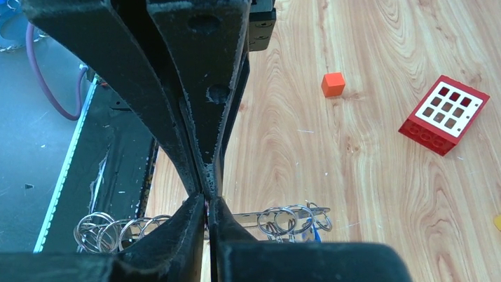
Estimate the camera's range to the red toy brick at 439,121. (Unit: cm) 38.2 centimetres
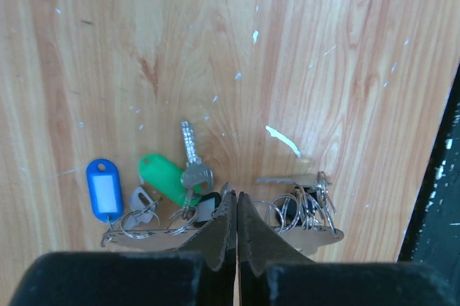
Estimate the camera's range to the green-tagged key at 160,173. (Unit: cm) 20.3 centimetres
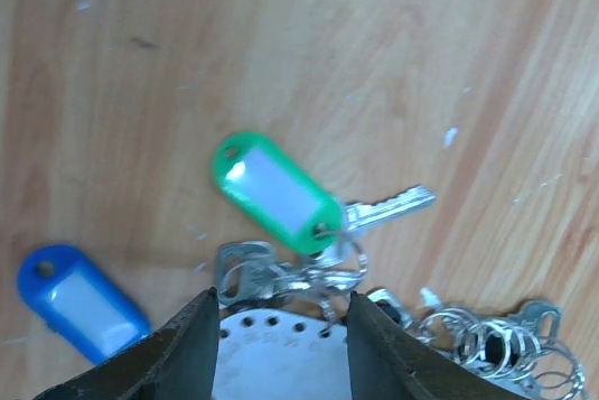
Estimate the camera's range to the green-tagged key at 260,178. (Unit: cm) 15.1 centimetres
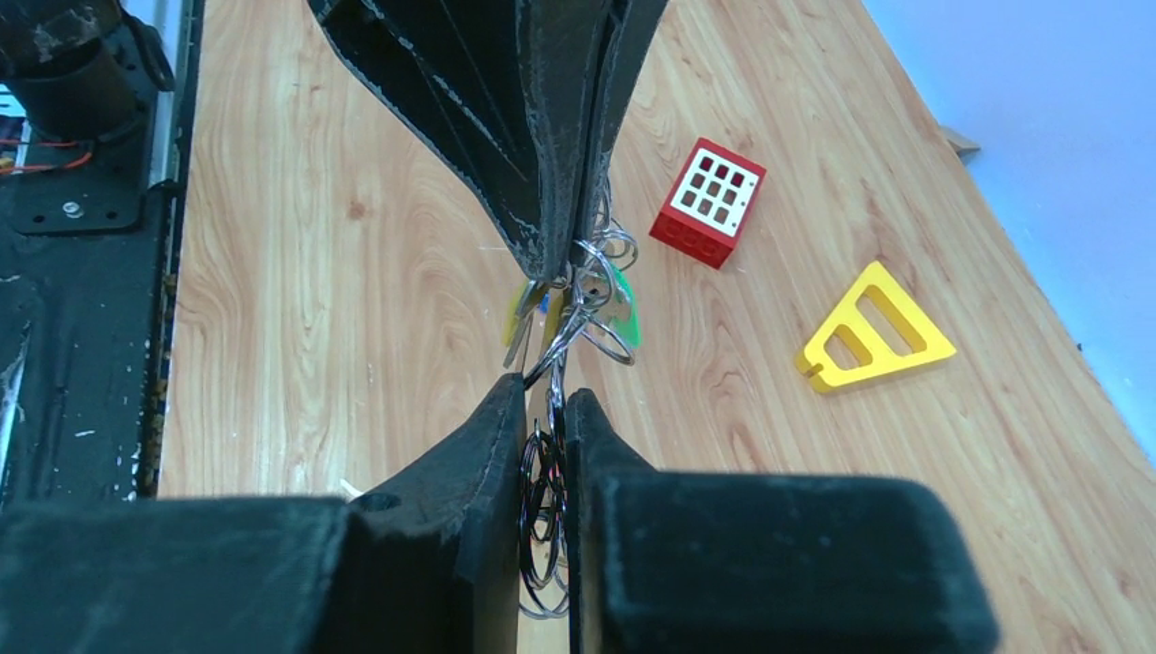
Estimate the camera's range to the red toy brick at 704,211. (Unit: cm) 45.7 centimetres
